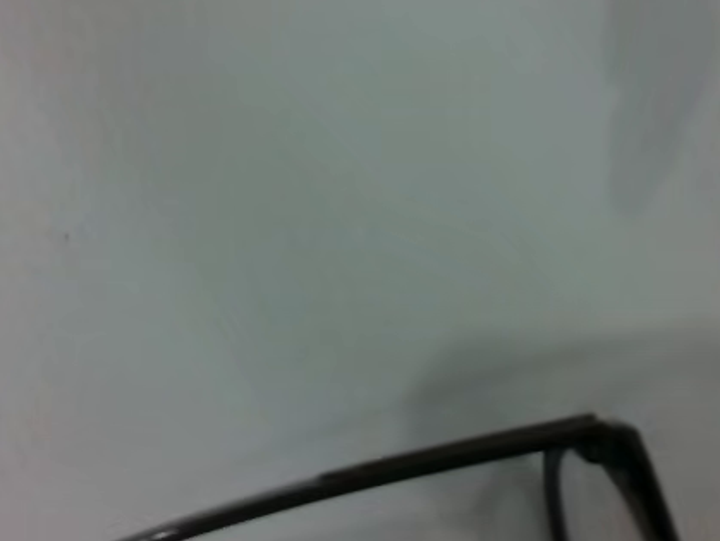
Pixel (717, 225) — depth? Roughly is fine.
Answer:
around 22 centimeters
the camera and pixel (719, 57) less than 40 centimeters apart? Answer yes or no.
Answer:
yes
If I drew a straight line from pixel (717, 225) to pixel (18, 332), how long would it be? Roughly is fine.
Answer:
around 14 centimeters
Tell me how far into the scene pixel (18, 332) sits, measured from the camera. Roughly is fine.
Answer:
around 20 centimeters
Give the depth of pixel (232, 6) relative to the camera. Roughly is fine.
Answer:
around 21 centimeters
